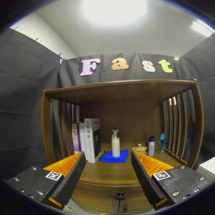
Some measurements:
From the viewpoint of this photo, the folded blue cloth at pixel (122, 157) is 43.8 cm away.
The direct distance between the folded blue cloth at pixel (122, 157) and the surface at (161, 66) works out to 136.3 cm.
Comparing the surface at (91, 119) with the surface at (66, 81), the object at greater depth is the surface at (66, 81).
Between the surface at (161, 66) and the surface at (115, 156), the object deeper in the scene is the surface at (161, 66).
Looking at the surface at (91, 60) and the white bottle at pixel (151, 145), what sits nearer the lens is the white bottle at pixel (151, 145).
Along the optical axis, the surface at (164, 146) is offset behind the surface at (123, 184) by 22.1 cm.
